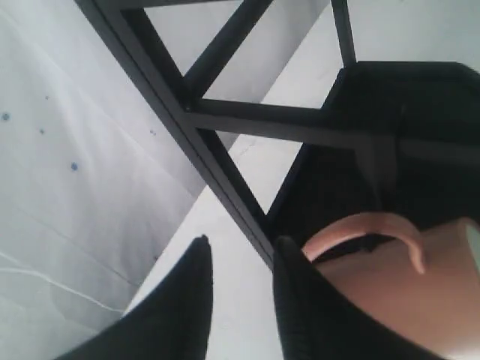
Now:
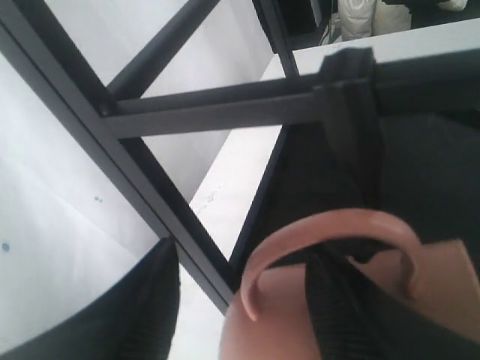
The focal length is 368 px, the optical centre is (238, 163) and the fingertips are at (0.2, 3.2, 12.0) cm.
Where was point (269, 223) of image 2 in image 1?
[302, 192]
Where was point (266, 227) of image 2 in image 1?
[299, 193]
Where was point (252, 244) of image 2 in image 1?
[287, 204]
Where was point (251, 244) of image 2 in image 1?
[286, 204]
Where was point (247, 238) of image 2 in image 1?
[282, 198]
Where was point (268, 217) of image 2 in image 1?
[301, 186]
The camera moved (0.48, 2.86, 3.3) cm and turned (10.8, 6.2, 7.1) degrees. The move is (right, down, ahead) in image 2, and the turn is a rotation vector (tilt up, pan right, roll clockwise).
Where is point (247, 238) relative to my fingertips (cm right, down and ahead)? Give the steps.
Same point in image 1: (282, 198)
Lens distortion: small
Corrected for the turn = (282, 198) rotated by (-10.8, -6.2, -7.1) degrees = (251, 266)
Parallax in y = 266 − 238 = 28 px
Pixels from centre = 266 − 163 = 103 px
Depth = (focal length × move down − pixels from centre × move ahead) ÷ parallax = (368 × 2.86 − 103 × 3.3) ÷ 28 = (1052.48 − 339.9) ÷ 28 = 712.58 ÷ 28 = 25.4 cm
Right of the camera = (x − centre x) × depth ÷ focal length = (247 − 238) × 25.4 ÷ 368 = 0.6 cm
Down from the camera = (y − centre y) × depth ÷ focal length = (238 − 163) × 25.4 ÷ 368 = 5.2 cm
From the fingertips = (right, down, depth) − fingertips = (0.6, 5.2, 25.4) − (0.2, 3.2, 12.0) = (0.4, 2.0, 13.4) cm
Would closing now pinch that exact spot? no
